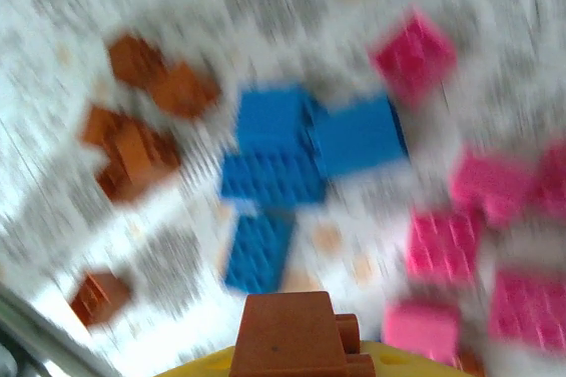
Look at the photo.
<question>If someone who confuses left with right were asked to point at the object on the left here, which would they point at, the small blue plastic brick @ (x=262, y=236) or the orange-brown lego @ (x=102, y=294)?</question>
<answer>The small blue plastic brick.</answer>
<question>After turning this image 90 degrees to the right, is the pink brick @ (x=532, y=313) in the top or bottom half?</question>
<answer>Bottom.</answer>
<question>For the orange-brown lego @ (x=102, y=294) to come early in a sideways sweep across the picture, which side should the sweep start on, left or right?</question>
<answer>Left.</answer>
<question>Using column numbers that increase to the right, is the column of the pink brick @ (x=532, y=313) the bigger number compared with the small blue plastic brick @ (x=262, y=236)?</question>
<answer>Yes.</answer>
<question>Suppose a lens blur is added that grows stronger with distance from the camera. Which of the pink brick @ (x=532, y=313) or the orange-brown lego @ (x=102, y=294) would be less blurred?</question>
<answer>The pink brick.</answer>
